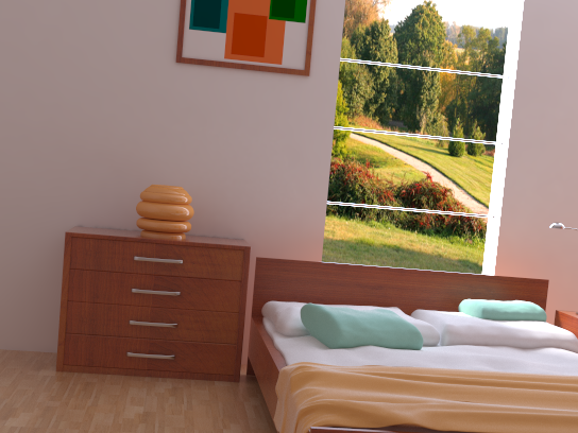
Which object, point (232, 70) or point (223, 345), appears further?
point (232, 70)

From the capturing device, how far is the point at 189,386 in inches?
160

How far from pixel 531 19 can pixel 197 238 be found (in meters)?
1.99

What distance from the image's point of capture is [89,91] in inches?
177

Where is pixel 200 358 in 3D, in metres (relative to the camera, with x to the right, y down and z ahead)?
(-0.40, 0.64, 4.21)

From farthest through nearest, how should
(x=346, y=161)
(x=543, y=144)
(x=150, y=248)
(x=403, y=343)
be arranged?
(x=346, y=161) > (x=543, y=144) > (x=150, y=248) > (x=403, y=343)

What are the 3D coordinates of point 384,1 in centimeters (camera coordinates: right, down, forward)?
(67, -152, 675)

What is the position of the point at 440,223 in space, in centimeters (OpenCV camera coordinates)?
(110, 5, 686)

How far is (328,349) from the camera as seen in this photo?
3.48 m

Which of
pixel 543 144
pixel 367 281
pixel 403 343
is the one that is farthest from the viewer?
pixel 543 144

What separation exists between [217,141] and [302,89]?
0.49 m

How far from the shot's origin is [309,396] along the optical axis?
2.74 meters

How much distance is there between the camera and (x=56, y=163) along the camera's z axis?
4.49 metres

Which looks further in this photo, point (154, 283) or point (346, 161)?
point (346, 161)

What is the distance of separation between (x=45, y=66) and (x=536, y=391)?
2.76m

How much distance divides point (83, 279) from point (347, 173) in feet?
9.89

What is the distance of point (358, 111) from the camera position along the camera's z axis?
677 cm

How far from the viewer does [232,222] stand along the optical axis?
15.1 feet

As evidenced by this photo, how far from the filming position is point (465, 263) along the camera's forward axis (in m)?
6.87

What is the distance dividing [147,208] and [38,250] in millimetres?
654

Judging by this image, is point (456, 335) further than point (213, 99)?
No

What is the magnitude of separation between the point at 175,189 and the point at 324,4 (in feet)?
3.86

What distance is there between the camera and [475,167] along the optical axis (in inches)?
270
